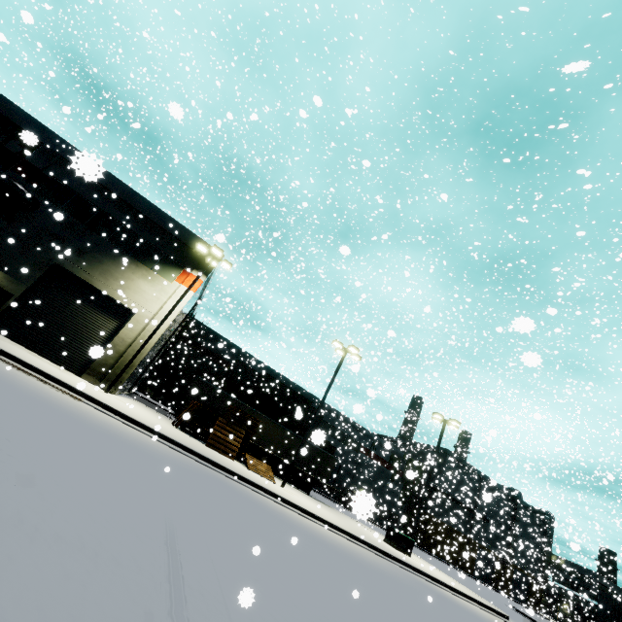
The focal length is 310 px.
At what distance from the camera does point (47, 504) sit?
364cm

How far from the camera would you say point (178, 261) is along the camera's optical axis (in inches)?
818

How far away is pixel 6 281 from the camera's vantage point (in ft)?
54.6

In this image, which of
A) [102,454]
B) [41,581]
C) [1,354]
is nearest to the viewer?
[41,581]

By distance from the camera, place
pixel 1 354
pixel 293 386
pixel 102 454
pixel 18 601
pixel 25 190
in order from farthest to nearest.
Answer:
pixel 293 386 > pixel 25 190 > pixel 1 354 > pixel 102 454 > pixel 18 601

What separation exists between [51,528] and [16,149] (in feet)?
78.2

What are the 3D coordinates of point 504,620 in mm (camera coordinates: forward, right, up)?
(17625, 10988, -17542)

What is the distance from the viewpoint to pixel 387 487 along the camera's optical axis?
48500mm

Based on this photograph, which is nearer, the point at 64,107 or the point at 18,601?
the point at 18,601

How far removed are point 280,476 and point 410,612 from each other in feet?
76.4

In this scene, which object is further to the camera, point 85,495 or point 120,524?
point 85,495

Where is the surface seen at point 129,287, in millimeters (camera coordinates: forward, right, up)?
(19141, -11155, 1465)

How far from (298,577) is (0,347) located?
12684mm

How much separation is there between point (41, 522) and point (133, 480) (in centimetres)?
321

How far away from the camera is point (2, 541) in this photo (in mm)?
2695

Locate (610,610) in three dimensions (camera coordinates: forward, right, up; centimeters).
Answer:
(2730, 2632, -2632)

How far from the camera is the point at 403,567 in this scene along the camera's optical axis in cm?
1566

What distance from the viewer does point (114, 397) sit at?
16266mm

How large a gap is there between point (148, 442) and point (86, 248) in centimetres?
1374

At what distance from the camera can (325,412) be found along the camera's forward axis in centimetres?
4669

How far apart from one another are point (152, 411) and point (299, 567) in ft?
56.0

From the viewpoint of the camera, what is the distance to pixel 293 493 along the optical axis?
19.0 m
